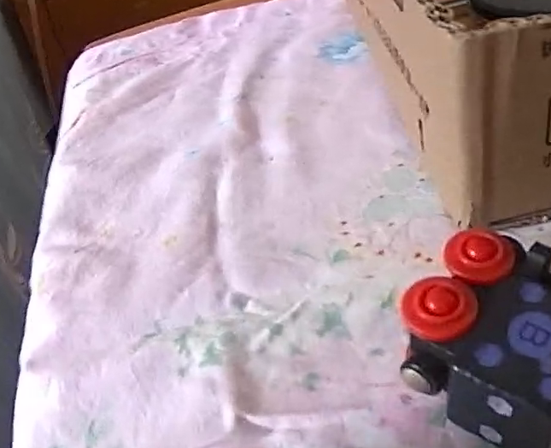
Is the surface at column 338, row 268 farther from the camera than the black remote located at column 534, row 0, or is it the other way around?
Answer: The black remote located at column 534, row 0.
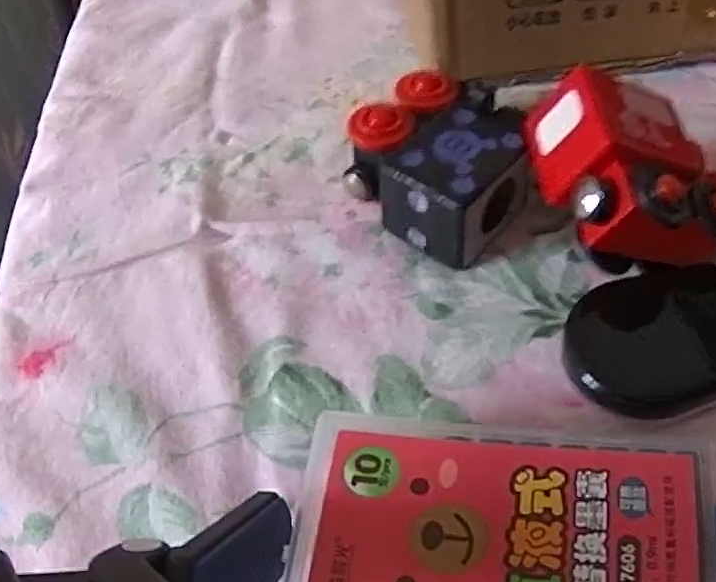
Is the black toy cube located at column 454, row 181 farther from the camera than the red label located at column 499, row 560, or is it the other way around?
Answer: The black toy cube.
